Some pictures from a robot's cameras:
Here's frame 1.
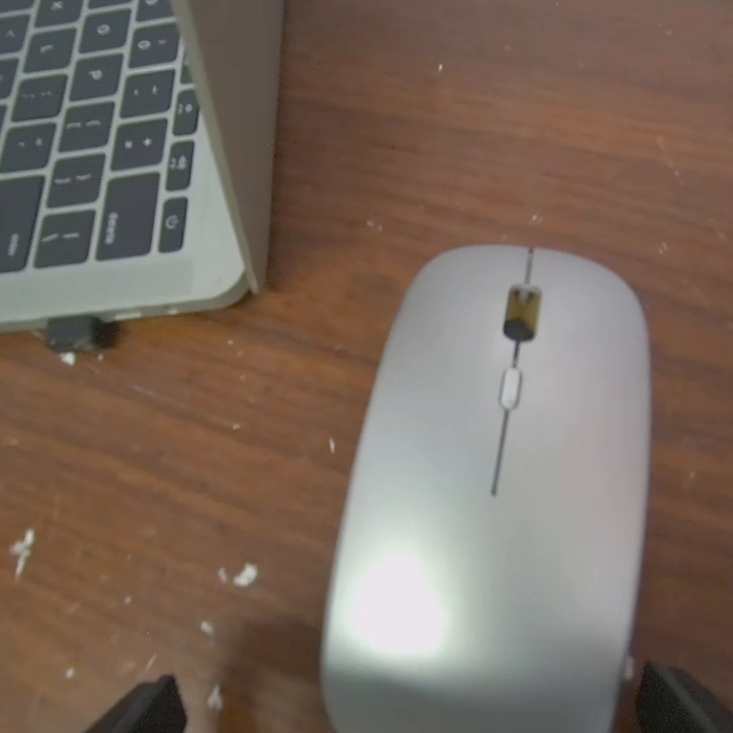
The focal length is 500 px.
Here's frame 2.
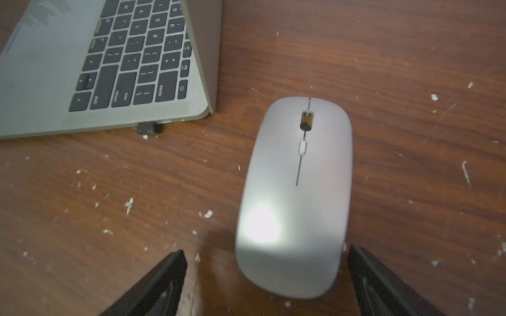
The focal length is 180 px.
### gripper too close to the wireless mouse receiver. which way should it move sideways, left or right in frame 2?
Right

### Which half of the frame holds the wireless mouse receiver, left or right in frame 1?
Left

